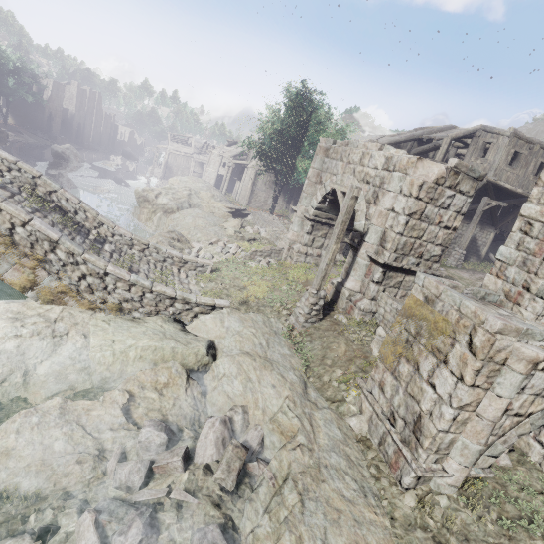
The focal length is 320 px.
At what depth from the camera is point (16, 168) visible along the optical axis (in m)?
10.7

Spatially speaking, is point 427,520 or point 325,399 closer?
point 427,520

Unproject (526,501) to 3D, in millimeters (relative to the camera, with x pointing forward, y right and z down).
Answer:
(5851, 4607, 4142)

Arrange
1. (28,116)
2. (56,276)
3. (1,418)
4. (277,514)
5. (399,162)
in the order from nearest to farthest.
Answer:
(277,514), (1,418), (56,276), (399,162), (28,116)

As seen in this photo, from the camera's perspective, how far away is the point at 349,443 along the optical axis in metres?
7.06

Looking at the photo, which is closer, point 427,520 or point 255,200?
point 427,520

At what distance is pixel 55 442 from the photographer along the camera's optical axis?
607 cm

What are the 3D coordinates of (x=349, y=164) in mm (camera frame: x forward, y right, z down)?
(13341, 3321, -4602)

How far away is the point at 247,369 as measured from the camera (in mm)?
8445

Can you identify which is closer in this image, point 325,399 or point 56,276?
point 325,399

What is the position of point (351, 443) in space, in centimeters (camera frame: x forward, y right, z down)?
(708, 176, 374)

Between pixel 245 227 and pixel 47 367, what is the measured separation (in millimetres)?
16328

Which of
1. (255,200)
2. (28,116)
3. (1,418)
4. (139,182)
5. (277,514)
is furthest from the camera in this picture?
(28,116)

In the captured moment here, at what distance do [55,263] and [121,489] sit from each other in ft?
20.3

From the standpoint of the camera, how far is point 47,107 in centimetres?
6019

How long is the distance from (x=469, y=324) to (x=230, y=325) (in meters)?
6.69

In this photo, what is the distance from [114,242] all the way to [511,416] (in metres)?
13.2

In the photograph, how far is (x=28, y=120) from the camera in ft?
197

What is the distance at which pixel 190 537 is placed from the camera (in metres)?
5.14

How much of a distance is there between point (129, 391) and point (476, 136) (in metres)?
24.4

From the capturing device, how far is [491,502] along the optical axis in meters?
5.87

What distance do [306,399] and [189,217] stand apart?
1779 cm

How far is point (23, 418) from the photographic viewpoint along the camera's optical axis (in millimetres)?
6107
